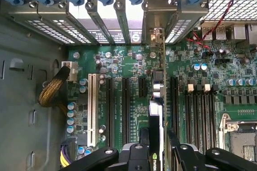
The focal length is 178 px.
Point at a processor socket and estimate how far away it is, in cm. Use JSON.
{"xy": [244, 139], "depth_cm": 22.5}
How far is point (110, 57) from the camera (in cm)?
23.4
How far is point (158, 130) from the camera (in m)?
0.117
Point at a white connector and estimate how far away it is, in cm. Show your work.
Position in the image: (92, 107)
Endpoints: (92, 146), (93, 73)
Size in pixels = √((93 − 92)² + (146 − 73)²) = 73 px
True size ≈ 8.6 cm
Depth = focal length × true size / size in pixels = 178 × 8.6 / 73 = 21.0 cm
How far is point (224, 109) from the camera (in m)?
0.230
